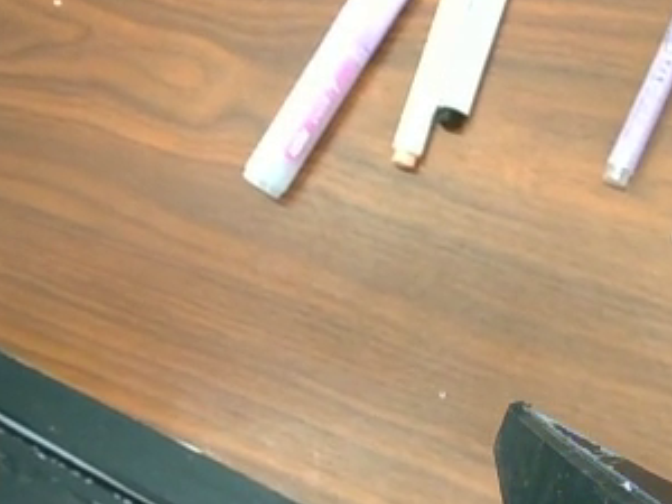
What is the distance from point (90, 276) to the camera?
0.455 meters

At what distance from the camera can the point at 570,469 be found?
0.386 feet

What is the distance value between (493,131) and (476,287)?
0.069m

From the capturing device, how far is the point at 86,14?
0.490 meters

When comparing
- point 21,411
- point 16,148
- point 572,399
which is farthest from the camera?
point 16,148

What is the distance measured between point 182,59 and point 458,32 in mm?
144

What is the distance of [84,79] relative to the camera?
18.97 inches

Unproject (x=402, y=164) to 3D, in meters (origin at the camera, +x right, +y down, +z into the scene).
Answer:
(0.029, -0.038, 0.402)

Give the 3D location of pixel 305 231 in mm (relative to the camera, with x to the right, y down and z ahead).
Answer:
(-15, -9, 416)

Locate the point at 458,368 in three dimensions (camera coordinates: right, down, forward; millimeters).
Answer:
(51, 50, 379)

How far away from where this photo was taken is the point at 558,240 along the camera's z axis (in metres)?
0.375

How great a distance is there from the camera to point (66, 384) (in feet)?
1.469

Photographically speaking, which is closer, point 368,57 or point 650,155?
point 650,155

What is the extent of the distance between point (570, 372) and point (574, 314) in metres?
0.024

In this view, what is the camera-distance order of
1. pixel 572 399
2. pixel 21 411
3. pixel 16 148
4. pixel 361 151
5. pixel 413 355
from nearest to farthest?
pixel 572 399 → pixel 413 355 → pixel 361 151 → pixel 21 411 → pixel 16 148

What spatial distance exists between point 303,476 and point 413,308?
9.0cm

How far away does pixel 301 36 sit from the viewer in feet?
1.436

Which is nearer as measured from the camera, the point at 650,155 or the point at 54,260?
the point at 650,155

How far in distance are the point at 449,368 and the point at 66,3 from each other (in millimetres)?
300

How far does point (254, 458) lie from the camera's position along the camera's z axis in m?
0.403

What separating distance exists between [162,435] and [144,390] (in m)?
0.025

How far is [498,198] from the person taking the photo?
15.25 inches

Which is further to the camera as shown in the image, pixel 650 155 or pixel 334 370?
pixel 334 370
